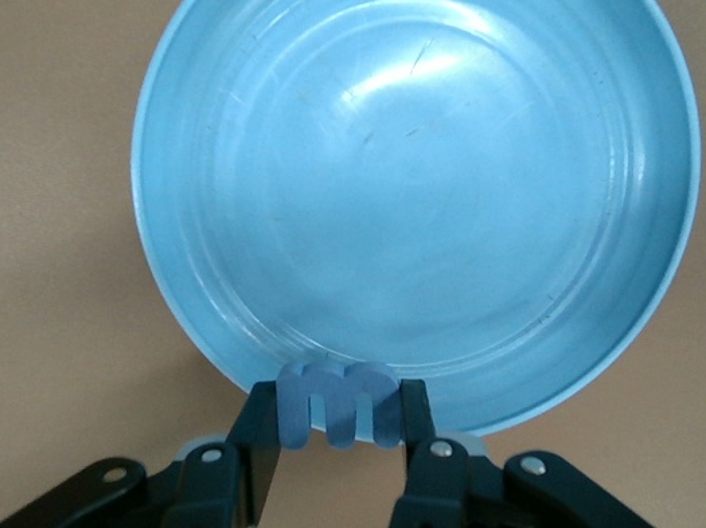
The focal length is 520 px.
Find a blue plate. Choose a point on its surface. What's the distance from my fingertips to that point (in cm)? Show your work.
Where the fingertips would meet: pixel (338, 410), depth ≈ 16.4 cm
Blue plate: pixel (416, 157), depth ≈ 19.9 cm
Forward = object depth - fingertip depth = 19.9 - 16.4 = 3.5 cm
Right of the fingertips ≈ 2.7 cm
Down from the fingertips ≈ -8.4 cm
Straight-line distance = √(forward² + right² + down²) = √(3.5² + 2.7² + (-8.4)²) = 9.5 cm
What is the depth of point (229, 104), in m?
0.19
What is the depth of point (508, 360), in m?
0.21
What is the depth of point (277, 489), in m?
0.23
